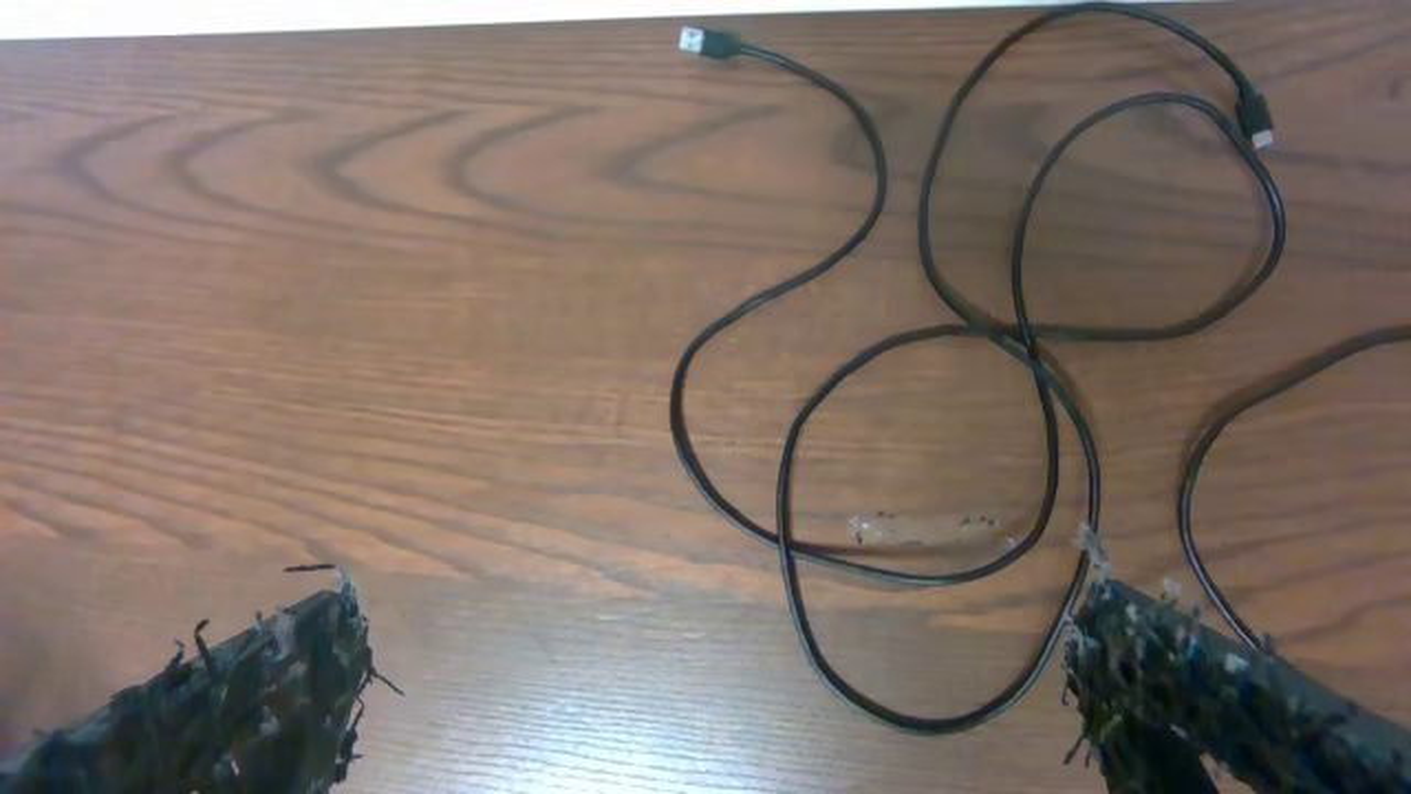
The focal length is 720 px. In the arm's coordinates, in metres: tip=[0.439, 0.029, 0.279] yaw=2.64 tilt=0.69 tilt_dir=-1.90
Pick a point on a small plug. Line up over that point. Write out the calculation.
Small plug: pixel (1257, 120)
Going straight down, the gripper lands at: (779, 598)
Offset right in the image ≈ 0.258 m
Offset up in the image ≈ 0.244 m
Image right, in the arm's axes = (cos(yaw), sin(yaw)) = (cos(2.64), sin(2.64)) = (-0.877, 0.481)
Image up, in the arm's axes = (-sin(yaw), cos(yaw)) = (-0.481, -0.877)
Move = offset right * image right + offset up * image up = 0.258 * (-0.877, 0.481) + 0.244 * (-0.481, -0.877) = (-0.344, -0.090) m
Target = tip + move = (0.439, 0.029) + (-0.344, -0.090) = (0.095, -0.061) m
Length of the move = sqrt((-0.344)^2 + (-0.090)^2) = 0.356 m
Lined up to begin with (within 0.02 m)? 0.356 >= 0.02, so no
